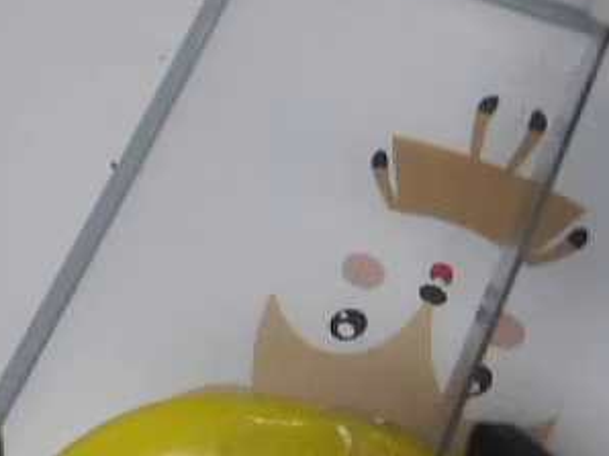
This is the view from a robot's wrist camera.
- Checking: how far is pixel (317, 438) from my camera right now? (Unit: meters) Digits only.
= 0.256
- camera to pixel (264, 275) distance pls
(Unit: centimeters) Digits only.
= 29.9
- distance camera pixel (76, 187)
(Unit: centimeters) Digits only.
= 31.6
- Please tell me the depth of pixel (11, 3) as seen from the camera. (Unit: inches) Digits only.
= 13.3
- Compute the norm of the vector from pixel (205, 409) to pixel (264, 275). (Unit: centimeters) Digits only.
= 4.9
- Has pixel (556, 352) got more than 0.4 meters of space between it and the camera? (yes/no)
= No
